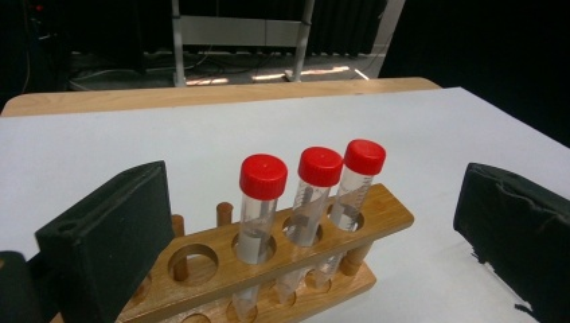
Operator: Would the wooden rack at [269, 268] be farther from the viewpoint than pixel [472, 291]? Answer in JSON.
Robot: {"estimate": false}
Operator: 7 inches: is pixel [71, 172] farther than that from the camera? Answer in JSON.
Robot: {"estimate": true}
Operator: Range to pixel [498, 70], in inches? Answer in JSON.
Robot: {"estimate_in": 43.3}
